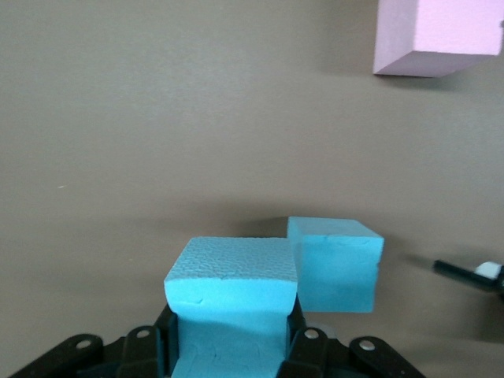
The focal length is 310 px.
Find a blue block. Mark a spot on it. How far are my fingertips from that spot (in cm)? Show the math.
Where the fingertips would meet: at (235, 307), depth ≈ 16.4 cm
Blue block: at (336, 252), depth ≈ 22.0 cm
Ahead = object depth - fingertip depth = 22.0 - 16.4 = 5.6 cm
Right of the fingertips ≈ 7.0 cm
Down from the fingertips ≈ -1.9 cm
Distance = sqrt(ahead^2 + right^2 + down^2) = sqrt(5.6^2 + 7.0^2 + (-1.9)^2) = 9.2 cm
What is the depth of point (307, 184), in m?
0.273
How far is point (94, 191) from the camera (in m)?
0.266
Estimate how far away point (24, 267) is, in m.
0.274
